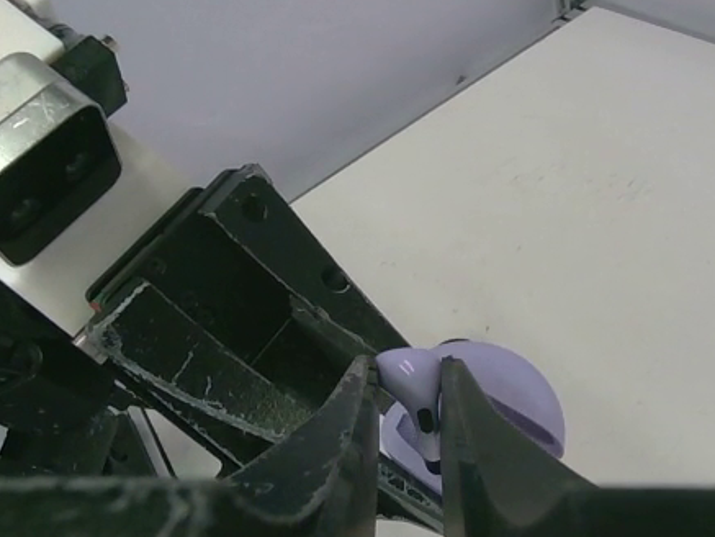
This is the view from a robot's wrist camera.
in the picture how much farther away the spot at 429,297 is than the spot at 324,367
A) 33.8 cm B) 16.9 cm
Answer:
A
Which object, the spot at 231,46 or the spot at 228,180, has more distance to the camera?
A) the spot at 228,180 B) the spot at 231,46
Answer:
B
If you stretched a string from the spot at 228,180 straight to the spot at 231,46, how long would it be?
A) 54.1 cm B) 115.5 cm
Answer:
A
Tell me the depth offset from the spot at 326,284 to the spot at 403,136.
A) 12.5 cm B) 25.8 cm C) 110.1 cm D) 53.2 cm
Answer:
D
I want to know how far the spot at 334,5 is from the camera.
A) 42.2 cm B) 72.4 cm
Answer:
B
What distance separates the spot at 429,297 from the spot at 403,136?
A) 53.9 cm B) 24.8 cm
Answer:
B
